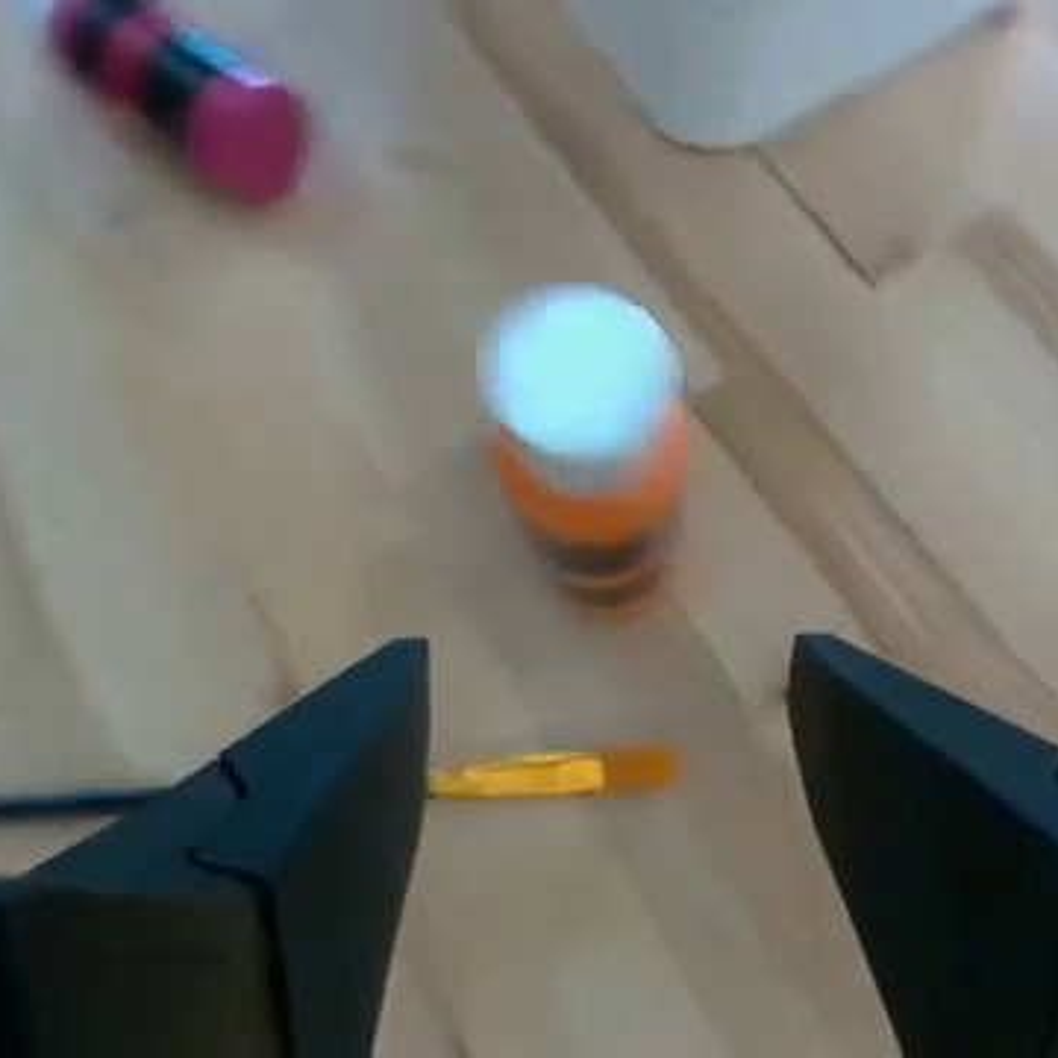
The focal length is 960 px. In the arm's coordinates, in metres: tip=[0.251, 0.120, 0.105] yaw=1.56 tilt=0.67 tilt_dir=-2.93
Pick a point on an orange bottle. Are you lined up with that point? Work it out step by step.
Orange bottle: pixel (592, 442)
Going straight down, the gripper lands at: (676, 745)
Offset right in the picture ≈ -0.007 m
Offset up in the picture ≈ 0.037 m
Picture right, in the arm's axes = (cos(yaw), sin(yaw)) = (cos(1.56), sin(1.56)) = (0.011, 1.000)
Picture up, in the arm's axes = (-sin(yaw), cos(yaw)) = (-1.000, 0.011)
Move = offset right * picture right + offset up * picture up = -0.007 * (0.011, 1.000) + 0.037 * (-1.000, 0.011) = (-0.037, -0.007) m
Goal = tip + move = (0.251, 0.120) + (-0.037, -0.007) = (0.214, 0.113) m
Distance to move = sqrt((-0.037)^2 + (-0.007)^2) = 0.038 m
Lined up (within 0.02 m)? 0.038 >= 0.02, so no
